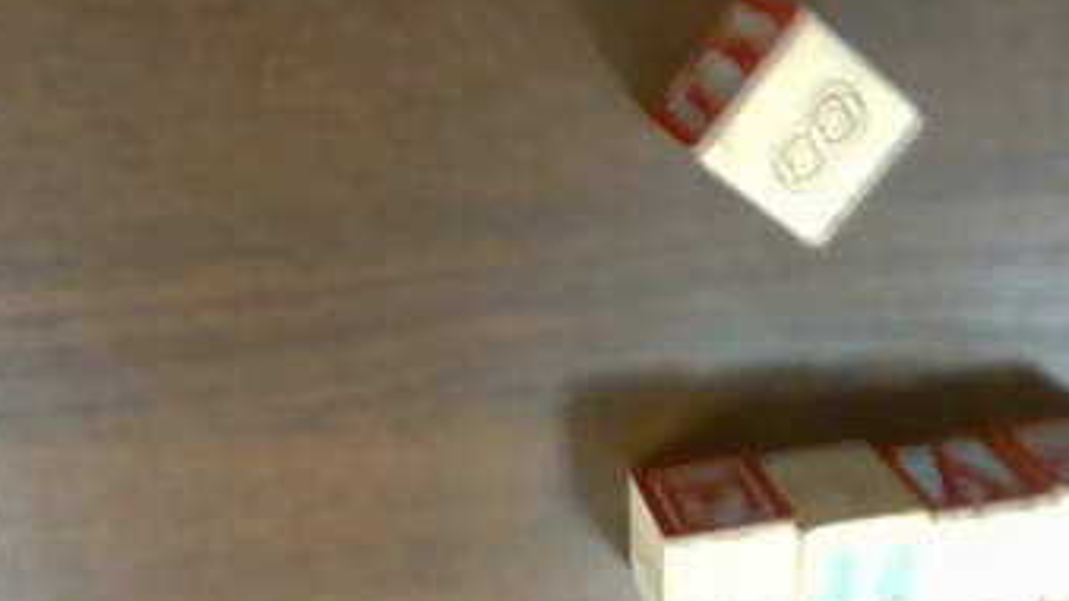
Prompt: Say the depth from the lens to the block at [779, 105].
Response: It's roughly 6.9 inches from the lens.

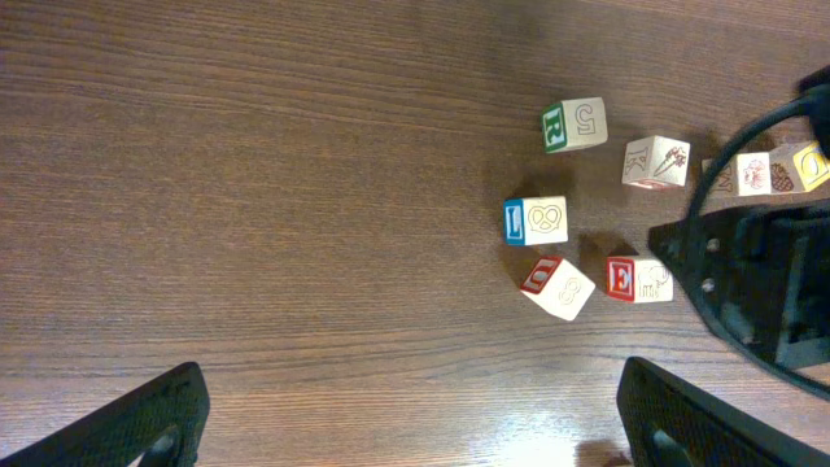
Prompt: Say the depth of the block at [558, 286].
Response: It's roughly 10.8 inches from the lens.

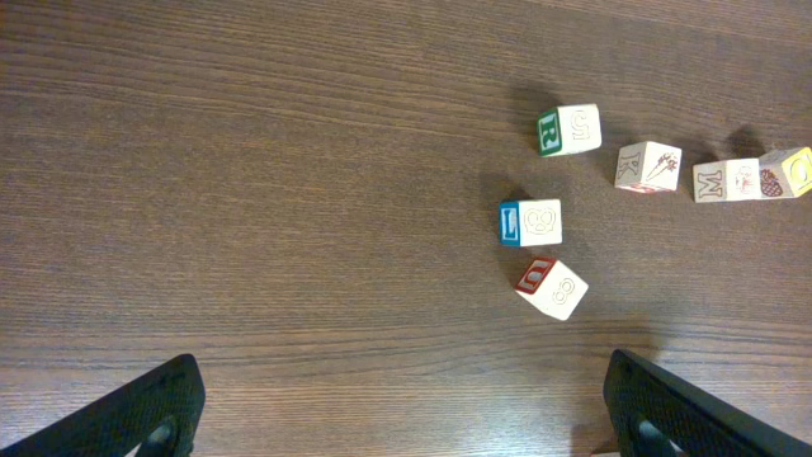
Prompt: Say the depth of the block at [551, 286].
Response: It's roughly 10.8 inches from the lens.

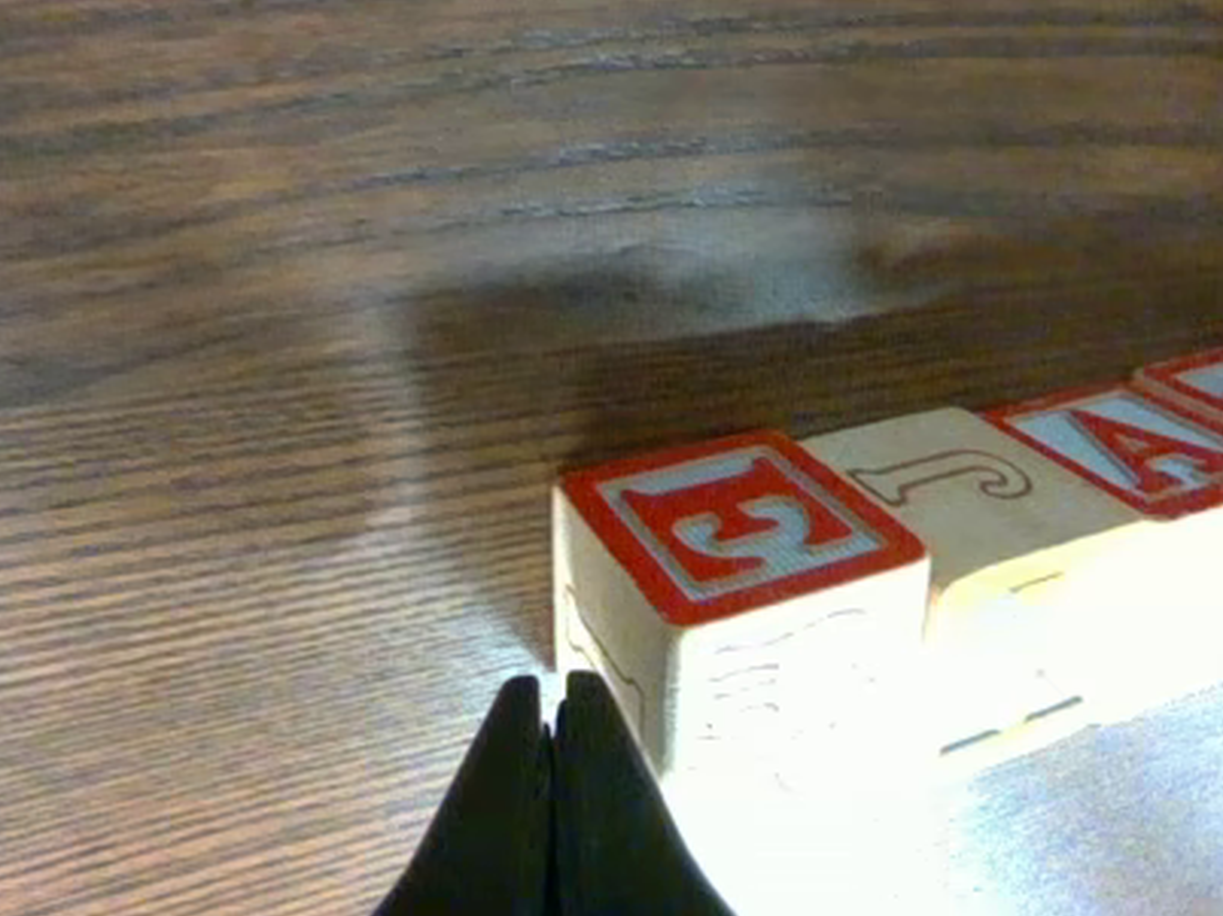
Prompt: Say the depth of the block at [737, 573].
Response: It's roughly 3.8 inches from the lens.

